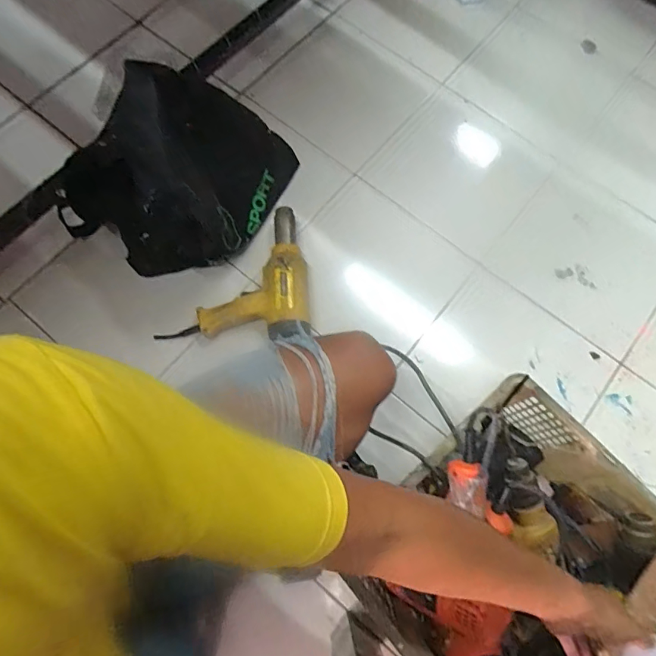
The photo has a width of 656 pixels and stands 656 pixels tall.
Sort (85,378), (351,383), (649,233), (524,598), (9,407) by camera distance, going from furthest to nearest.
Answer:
(649,233) → (351,383) → (524,598) → (85,378) → (9,407)

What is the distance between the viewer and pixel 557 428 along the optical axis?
0.612 metres

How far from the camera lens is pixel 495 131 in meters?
0.879

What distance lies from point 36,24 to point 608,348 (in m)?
1.360

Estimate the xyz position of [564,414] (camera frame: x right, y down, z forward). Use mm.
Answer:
(309, 113, 590)

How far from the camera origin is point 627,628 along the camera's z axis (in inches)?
16.88

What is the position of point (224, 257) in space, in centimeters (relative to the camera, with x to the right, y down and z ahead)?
(-18.3, -12.5, 79.9)

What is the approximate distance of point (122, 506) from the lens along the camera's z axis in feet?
0.681

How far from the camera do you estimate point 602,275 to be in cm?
81.9

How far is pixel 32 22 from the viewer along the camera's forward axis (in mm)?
1002

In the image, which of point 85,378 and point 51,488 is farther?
point 85,378

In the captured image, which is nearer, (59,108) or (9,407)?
(9,407)

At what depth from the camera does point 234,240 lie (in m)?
0.776

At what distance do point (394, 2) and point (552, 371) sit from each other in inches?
32.67

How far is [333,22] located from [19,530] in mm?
1051

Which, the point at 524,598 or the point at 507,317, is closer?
the point at 524,598

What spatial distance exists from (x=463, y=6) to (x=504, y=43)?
0.148 meters

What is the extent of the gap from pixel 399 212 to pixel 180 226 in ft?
1.255

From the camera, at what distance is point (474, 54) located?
932 millimetres

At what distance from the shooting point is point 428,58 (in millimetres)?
1068

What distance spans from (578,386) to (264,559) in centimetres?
66.7

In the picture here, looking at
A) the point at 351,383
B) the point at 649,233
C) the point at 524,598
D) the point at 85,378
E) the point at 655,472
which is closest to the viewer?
the point at 85,378

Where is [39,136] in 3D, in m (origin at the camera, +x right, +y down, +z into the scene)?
(-0.571, -0.379, 0.893)
